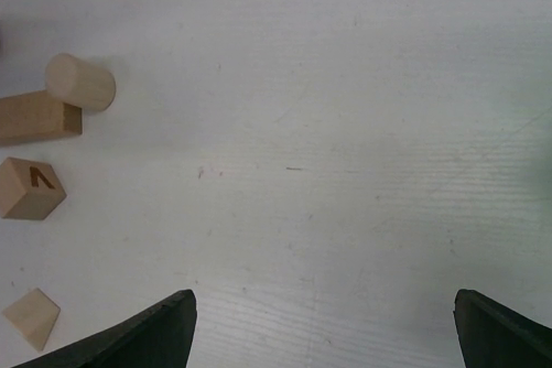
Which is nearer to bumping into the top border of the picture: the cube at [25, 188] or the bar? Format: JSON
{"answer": "the bar"}
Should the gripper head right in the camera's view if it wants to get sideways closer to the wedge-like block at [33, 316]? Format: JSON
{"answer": "no"}
